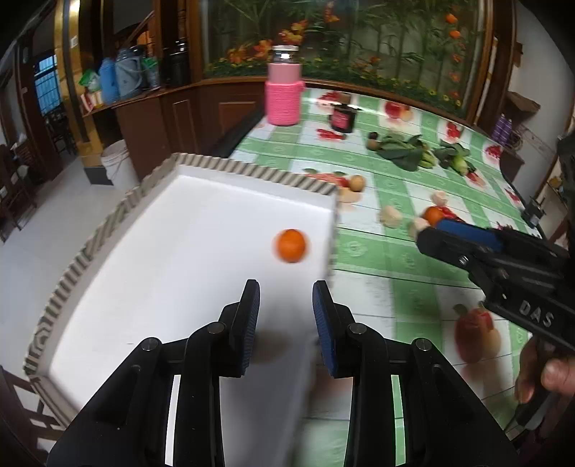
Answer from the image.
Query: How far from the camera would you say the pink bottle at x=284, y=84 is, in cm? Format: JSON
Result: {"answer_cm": 37.4}
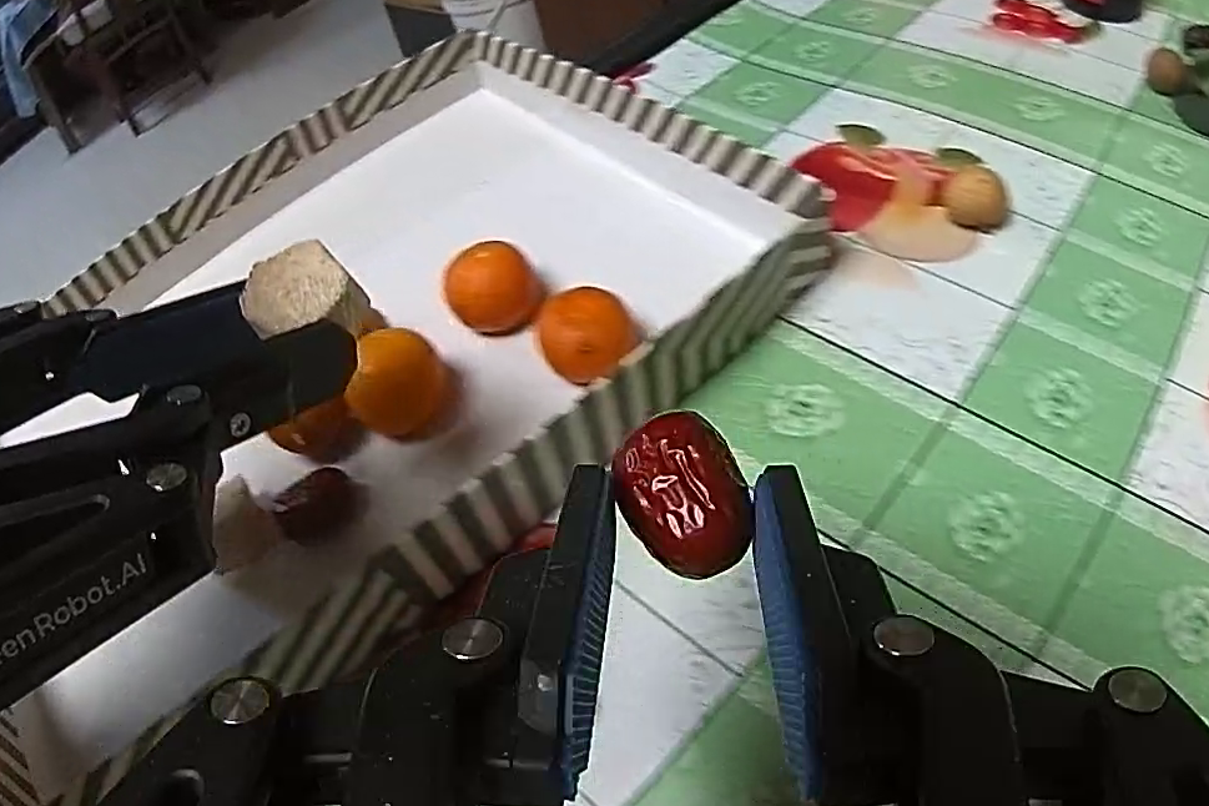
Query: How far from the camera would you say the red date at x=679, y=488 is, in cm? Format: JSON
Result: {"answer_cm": 11.6}
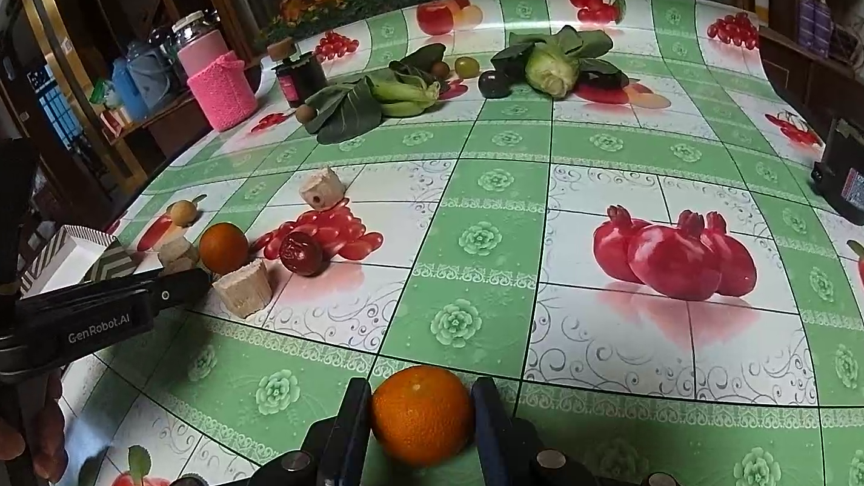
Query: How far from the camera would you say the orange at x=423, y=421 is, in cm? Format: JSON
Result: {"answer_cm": 10.3}
